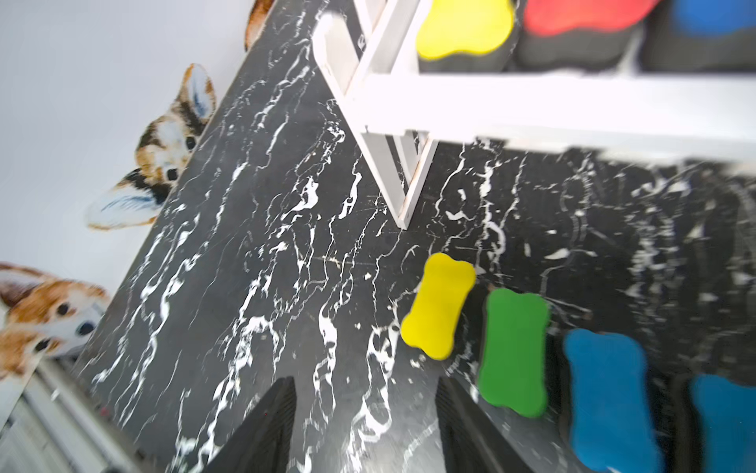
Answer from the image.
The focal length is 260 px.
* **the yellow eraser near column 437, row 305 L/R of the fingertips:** Right
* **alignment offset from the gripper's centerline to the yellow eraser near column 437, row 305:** 5 cm to the right, 5 cm down
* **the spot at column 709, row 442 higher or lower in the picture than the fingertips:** Lower
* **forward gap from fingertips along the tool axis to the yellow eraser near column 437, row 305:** 10 cm
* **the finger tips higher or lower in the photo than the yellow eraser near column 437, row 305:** Lower
